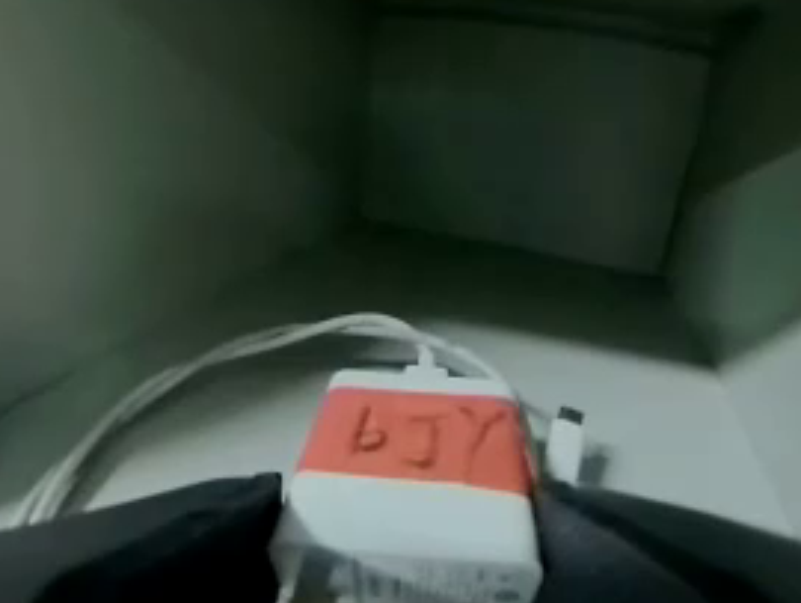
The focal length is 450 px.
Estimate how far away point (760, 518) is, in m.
0.132
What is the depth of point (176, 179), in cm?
20.3
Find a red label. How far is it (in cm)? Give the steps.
Pixel: (396, 435)
Edges: (316, 424), (523, 448)
Apparent span = √((523 − 316)² + (448 − 424)²) = 208 px
True span ≈ 5.0 cm
Distance = focal length × true span / apparent span = 450 × 5.0 / 208 = 10.8 cm
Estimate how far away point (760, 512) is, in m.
0.134
